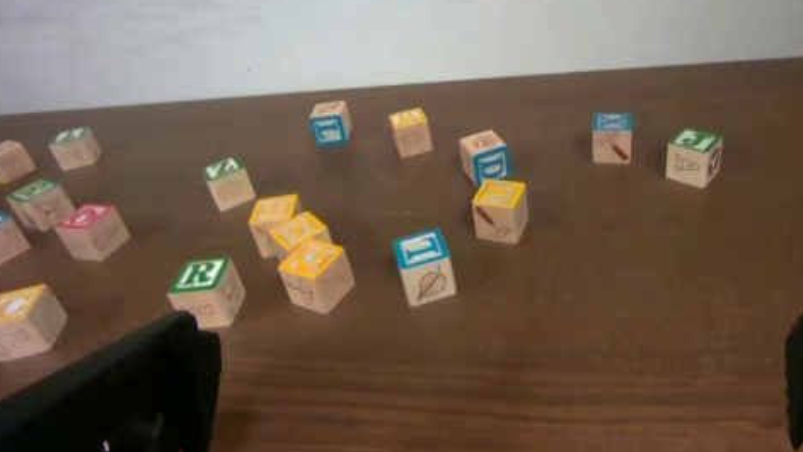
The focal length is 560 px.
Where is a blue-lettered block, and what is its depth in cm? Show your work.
Pixel: (329, 120)
Edges: (330, 103), (330, 145)
Size in pixels = 145 - 103 = 42 px
True size ≈ 4.1 cm
Distance = focal length × true size / size in pixels = 560 × 4.1 / 42 = 54.7 cm
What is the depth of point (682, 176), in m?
0.420
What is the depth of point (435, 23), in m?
0.616
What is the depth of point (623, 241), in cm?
37.2
